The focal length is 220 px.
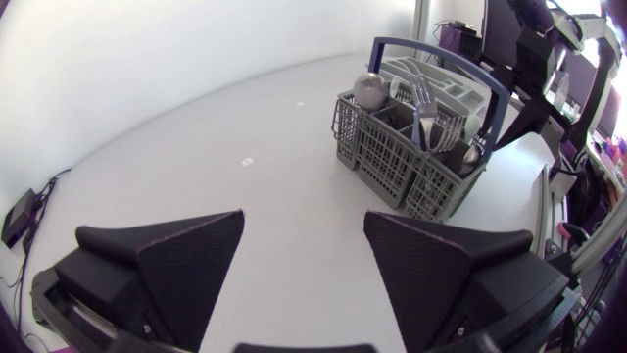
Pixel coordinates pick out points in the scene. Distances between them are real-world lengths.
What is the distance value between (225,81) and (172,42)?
22.8cm

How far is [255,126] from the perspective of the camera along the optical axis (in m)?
0.480

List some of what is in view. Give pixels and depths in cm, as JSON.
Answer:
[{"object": "blue handle", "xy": [441, 53], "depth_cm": 23.3}]

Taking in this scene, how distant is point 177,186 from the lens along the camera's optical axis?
34.9 cm

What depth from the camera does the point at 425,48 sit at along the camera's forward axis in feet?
0.821

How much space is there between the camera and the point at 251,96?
0.604m

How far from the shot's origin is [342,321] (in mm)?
193

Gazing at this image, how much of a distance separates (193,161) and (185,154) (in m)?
0.037

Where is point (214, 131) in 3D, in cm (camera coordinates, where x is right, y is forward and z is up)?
(-20.5, 47.4, 6.3)

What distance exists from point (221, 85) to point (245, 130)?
0.302 metres

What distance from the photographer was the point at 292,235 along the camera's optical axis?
0.922ft

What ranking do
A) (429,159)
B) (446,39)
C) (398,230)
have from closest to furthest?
(398,230) < (429,159) < (446,39)

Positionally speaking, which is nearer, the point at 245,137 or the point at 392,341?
the point at 392,341

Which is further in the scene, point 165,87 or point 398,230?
point 165,87

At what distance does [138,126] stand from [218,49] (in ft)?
1.123

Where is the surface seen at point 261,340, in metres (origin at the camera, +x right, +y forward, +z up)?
(-0.046, 0.177, -0.194)

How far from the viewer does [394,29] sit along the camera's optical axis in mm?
1080

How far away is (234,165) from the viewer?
0.389m
